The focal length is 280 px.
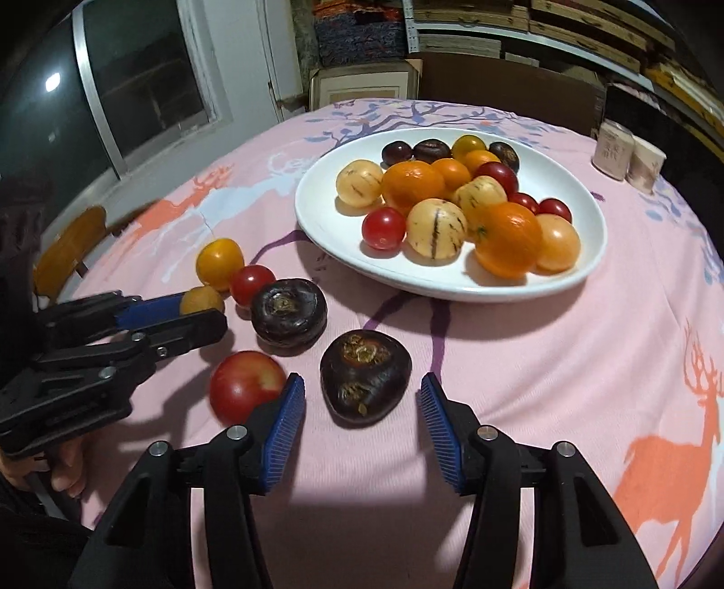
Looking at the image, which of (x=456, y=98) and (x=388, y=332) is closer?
(x=388, y=332)

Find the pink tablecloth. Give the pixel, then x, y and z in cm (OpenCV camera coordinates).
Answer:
(521, 363), at (8.4, 2.9, 13.1)

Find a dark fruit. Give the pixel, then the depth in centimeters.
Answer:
[365, 376], 11.8 centimeters

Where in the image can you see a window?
(136, 82)

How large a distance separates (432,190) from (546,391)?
0.15 m

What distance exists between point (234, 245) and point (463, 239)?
0.516 feet

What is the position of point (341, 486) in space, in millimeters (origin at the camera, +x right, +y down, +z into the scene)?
(-10, 79, 105)

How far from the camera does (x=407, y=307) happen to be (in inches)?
6.45

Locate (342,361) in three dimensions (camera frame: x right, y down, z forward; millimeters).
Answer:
(-10, 24, 123)

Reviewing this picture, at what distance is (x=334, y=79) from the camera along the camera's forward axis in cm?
112.5

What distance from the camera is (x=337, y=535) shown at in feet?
0.30

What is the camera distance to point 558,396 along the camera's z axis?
0.374 feet

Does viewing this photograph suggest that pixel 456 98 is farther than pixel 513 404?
Yes

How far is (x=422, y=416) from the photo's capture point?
12.3 centimetres

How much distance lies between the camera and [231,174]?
324 mm

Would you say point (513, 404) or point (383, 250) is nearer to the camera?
point (513, 404)

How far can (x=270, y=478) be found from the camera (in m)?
0.07

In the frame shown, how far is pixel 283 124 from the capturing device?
0.47 metres

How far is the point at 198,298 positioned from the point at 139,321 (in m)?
0.04

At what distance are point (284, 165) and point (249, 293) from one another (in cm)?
24.0
